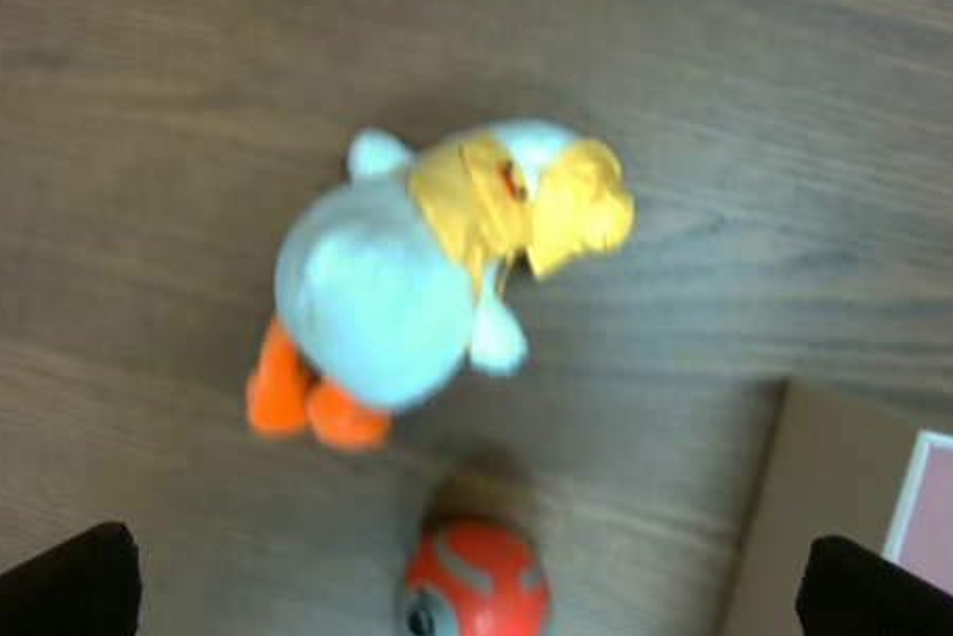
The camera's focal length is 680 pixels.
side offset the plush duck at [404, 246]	21 millimetres left.
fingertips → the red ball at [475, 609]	152 millimetres.
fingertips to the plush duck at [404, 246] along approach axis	122 millimetres.
